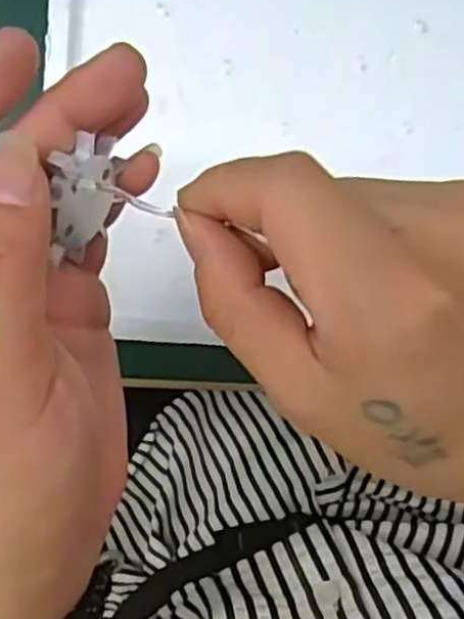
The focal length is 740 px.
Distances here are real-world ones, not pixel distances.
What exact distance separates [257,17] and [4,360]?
0.225m

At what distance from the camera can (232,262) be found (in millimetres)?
197

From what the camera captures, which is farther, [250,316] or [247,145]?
[247,145]

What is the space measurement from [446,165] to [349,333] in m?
0.198

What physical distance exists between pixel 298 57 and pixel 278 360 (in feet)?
0.631

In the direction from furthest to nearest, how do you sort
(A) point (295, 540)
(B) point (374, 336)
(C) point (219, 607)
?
(A) point (295, 540) > (C) point (219, 607) > (B) point (374, 336)

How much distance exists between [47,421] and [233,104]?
201mm

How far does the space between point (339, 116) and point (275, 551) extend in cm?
21.4

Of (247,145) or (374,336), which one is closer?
(374,336)

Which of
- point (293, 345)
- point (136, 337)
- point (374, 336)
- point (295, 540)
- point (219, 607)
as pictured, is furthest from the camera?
point (295, 540)

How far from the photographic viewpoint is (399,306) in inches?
6.51

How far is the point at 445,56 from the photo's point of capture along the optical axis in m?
0.339

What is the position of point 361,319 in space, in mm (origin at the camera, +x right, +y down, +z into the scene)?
(30, 2, 169)

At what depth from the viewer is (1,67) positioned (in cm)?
19.5

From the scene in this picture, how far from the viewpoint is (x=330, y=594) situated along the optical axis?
335mm

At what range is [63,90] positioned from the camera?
0.653 feet

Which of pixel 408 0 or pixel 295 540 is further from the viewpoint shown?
pixel 295 540

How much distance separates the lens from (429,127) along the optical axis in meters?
0.340

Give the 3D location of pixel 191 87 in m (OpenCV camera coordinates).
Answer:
(-0.018, -0.102, 0.337)

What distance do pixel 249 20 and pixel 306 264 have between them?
0.203m

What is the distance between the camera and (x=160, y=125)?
33.7 centimetres

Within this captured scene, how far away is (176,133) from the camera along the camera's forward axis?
33.8 cm

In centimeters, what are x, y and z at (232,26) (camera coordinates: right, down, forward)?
(0.0, -13.0, 33.7)
